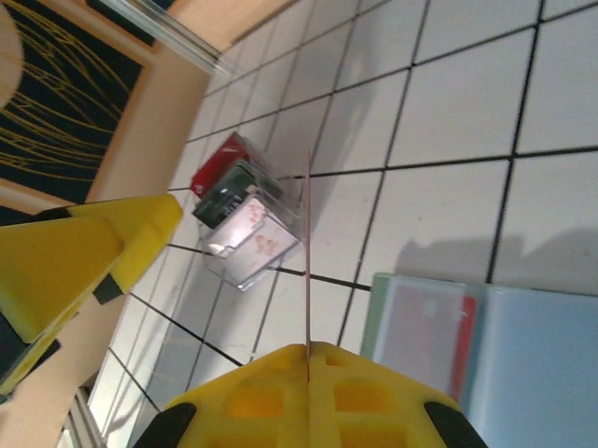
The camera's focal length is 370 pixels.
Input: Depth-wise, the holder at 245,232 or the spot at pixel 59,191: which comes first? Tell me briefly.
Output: the holder at 245,232
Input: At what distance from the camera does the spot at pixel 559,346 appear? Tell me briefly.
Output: 17.6 centimetres, roughly.
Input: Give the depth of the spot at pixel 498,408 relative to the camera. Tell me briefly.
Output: That's 18.4 centimetres.
